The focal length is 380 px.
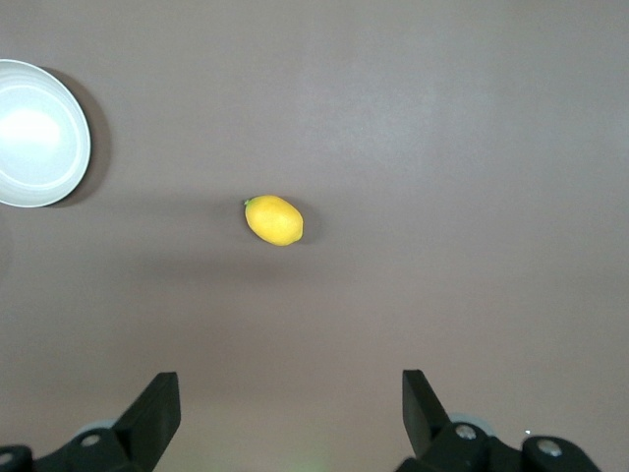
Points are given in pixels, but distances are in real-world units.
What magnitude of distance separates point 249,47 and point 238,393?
21.39 inches

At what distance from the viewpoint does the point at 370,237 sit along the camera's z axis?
1.923 ft

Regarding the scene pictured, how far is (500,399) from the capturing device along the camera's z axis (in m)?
0.647

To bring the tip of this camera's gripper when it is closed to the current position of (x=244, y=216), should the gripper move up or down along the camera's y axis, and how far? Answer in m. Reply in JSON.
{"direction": "up", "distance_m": 0.091}

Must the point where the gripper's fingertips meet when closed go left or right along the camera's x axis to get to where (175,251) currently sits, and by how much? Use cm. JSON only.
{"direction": "left", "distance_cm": 21.0}

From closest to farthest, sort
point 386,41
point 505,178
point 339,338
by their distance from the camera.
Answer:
point 386,41 → point 505,178 → point 339,338

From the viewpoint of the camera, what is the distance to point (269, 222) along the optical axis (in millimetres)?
524

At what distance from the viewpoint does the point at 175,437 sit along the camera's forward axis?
0.659m

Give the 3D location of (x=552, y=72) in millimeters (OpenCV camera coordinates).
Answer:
(335, -234, 534)

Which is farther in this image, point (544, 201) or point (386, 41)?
point (544, 201)

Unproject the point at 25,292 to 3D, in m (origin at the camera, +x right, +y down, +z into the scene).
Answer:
(-0.469, 0.088, 0.605)

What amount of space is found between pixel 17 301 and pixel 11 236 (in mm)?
108

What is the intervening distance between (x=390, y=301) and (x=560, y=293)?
0.275m

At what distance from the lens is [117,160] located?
1.839 ft

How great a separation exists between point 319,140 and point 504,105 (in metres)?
0.271

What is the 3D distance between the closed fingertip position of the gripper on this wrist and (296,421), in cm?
55.4

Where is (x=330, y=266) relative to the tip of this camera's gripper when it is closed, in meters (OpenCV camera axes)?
(0.032, -0.014, 0.433)

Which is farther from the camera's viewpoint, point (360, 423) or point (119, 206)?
point (360, 423)

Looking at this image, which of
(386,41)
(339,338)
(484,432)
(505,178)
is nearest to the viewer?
(484,432)

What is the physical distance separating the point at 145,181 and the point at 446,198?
0.453 m

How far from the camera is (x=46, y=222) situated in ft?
1.904

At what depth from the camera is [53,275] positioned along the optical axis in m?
0.599

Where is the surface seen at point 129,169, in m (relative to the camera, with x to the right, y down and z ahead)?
(-0.280, -0.101, 0.564)

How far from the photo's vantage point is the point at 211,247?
0.591 m

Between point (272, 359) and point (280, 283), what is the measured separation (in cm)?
13.3

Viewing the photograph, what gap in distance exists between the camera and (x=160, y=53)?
53.0 centimetres

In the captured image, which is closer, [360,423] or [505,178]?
[505,178]
